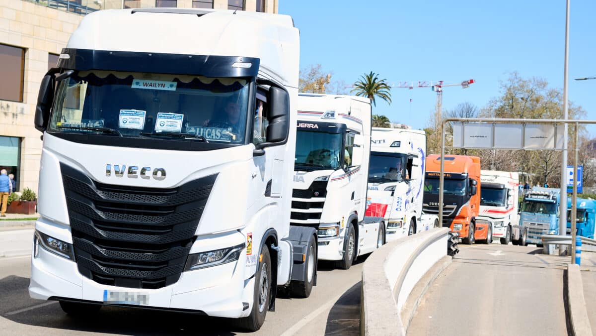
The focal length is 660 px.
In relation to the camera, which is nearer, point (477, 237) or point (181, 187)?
point (181, 187)

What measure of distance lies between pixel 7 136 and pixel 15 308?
2188 cm

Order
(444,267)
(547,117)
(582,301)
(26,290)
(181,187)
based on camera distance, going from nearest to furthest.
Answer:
(181,187), (26,290), (582,301), (444,267), (547,117)

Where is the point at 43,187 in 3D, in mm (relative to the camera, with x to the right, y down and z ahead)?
(-2694, 205, 7016)

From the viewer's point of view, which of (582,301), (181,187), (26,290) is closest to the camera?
(181,187)

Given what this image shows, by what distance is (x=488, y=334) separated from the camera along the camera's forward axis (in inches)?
377

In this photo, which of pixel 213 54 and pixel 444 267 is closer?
pixel 213 54

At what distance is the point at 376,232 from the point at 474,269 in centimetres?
299

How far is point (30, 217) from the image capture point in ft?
81.9

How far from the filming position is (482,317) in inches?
425

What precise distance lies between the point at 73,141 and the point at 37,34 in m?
24.8

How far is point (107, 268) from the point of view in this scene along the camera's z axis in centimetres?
686

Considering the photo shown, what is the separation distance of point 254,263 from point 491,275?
36.2 feet

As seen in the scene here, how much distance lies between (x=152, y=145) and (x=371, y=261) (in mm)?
4276

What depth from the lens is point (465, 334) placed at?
30.9 feet

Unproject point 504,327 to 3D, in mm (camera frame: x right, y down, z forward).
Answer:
(3186, 2455, 10211)

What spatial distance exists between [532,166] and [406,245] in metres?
63.5

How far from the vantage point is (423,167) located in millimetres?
22453

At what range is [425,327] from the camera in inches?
385

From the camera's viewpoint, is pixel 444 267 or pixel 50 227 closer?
pixel 50 227

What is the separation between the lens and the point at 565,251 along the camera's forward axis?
73.3 ft

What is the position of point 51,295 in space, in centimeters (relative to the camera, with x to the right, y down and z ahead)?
(-258, 134, 696)

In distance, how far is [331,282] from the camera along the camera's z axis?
1284 centimetres
